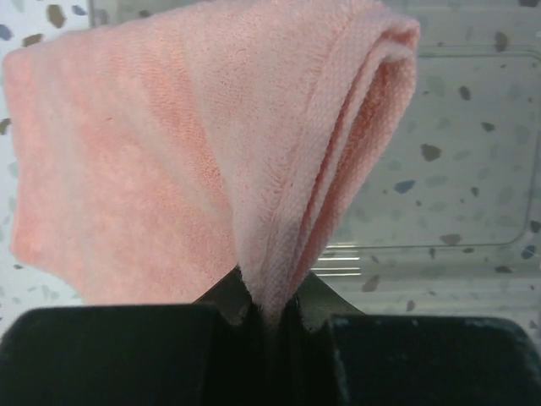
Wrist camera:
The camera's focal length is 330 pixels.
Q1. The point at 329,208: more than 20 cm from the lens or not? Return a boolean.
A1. False

